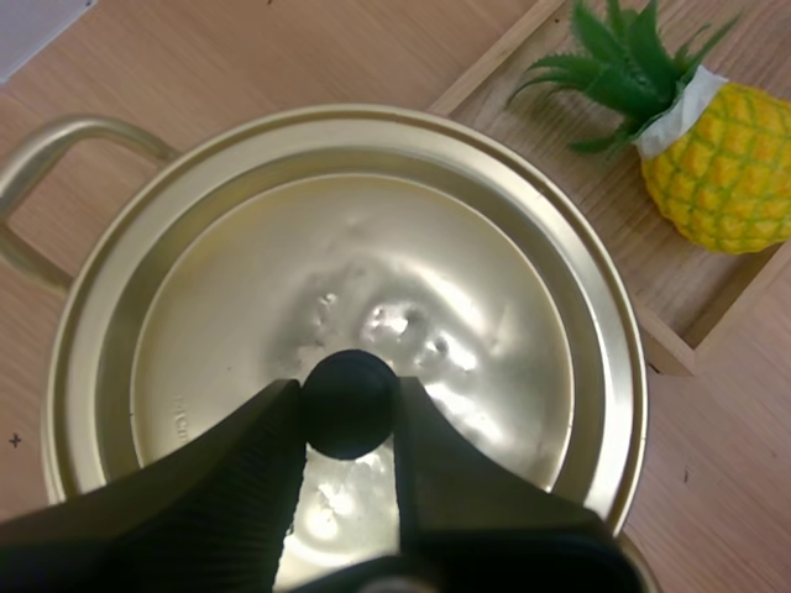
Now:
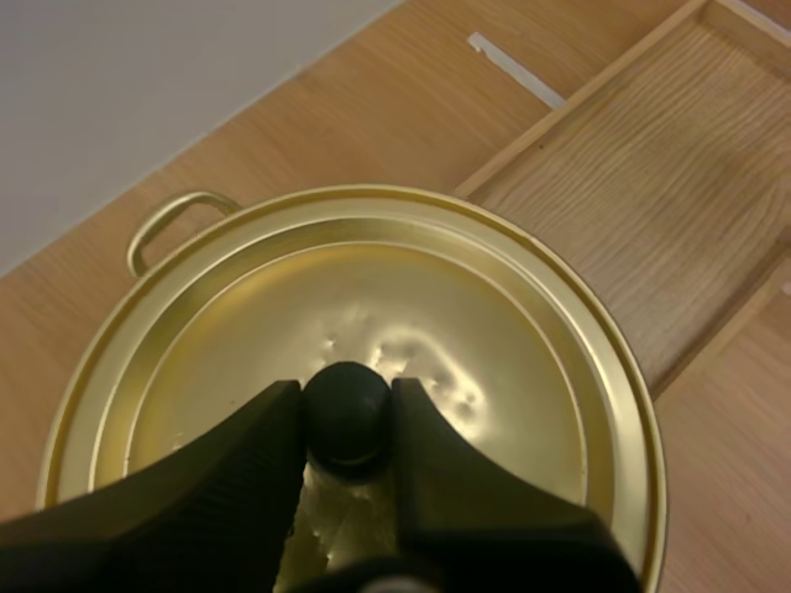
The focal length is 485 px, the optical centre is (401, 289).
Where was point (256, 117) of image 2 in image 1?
out of view
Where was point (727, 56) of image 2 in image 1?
out of view
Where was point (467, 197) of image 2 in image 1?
[469, 97]
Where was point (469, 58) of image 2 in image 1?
out of view
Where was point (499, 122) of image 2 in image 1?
out of view
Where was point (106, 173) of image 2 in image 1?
out of view
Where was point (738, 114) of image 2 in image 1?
out of view
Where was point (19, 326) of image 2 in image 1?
out of view
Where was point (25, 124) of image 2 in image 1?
out of view
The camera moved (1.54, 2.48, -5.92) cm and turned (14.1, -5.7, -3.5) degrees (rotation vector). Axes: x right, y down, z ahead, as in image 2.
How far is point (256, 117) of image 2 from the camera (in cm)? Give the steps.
Match in image 1: out of view, so can't triangulate
Depth ≈ 31.6 cm
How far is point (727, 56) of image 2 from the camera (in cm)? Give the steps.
Match in image 1: out of view, so can't triangulate
Depth ≈ 32.5 cm
